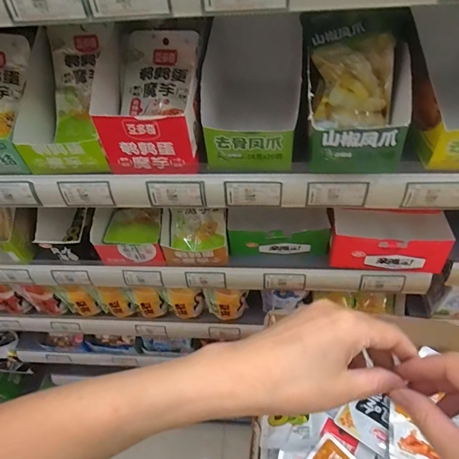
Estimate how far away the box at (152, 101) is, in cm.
40.5
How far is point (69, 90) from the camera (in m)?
0.382
